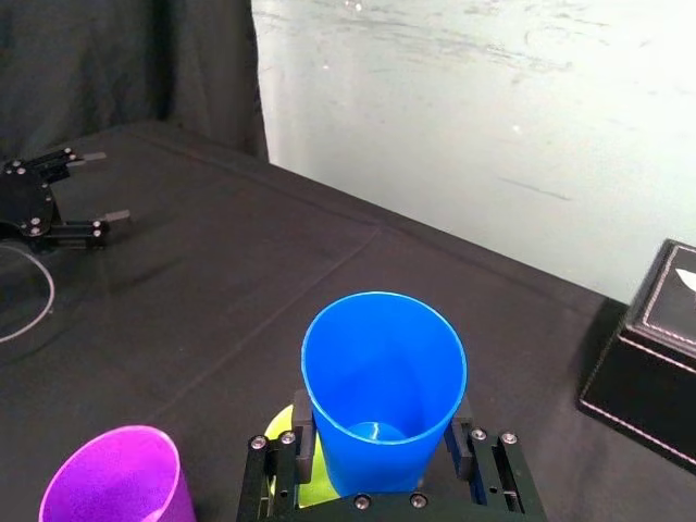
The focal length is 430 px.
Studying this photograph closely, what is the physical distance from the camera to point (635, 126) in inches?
22.16

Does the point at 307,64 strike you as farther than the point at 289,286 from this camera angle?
Yes

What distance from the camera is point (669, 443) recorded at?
0.29 m

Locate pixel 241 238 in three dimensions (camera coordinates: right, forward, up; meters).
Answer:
(-0.133, 0.516, 0.035)

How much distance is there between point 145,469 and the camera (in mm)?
253

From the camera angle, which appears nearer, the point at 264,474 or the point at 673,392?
the point at 264,474

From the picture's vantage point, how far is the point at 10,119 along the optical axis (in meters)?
0.68

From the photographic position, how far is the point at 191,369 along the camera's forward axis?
0.37m

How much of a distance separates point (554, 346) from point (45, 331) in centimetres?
47.2

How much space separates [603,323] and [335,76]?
0.68 m

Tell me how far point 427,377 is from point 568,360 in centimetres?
25.3

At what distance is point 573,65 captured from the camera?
574mm

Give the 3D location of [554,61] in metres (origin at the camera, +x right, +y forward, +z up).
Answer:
(0.279, 0.588, 0.286)

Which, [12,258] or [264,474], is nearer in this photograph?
[264,474]

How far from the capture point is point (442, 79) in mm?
705

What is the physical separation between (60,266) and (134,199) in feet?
0.49

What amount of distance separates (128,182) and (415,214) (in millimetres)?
531

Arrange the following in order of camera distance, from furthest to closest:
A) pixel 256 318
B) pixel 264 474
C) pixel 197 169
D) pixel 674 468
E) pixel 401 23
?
pixel 401 23
pixel 197 169
pixel 256 318
pixel 674 468
pixel 264 474

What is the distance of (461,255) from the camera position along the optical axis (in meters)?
0.49

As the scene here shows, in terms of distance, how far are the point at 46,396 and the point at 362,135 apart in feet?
2.31

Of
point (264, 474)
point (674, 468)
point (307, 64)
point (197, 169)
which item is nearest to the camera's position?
point (264, 474)

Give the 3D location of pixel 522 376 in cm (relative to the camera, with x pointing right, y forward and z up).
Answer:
(14.3, 35.8, -9.1)

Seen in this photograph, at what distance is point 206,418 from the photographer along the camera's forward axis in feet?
1.08
